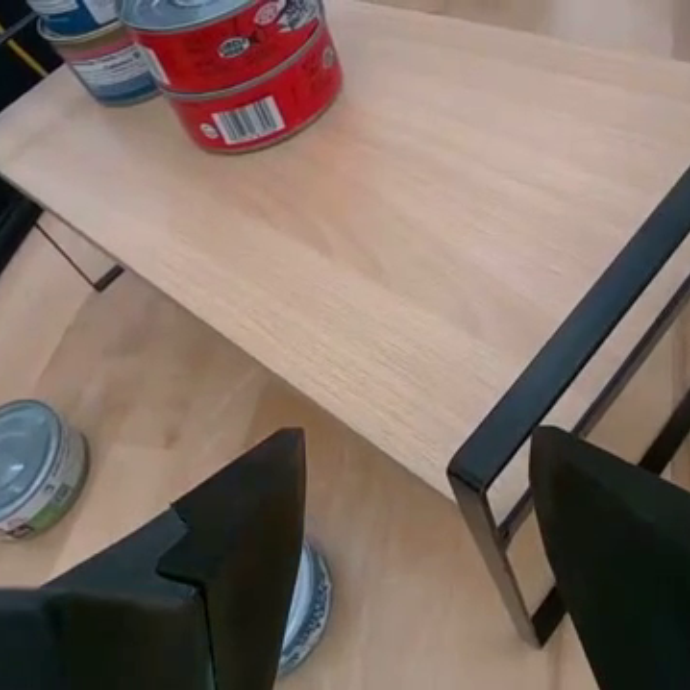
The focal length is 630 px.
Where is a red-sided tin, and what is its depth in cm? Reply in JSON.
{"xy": [237, 62], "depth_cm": 25.5}
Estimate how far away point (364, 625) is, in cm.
30.9
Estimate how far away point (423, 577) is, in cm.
31.3
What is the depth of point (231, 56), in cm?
25.4
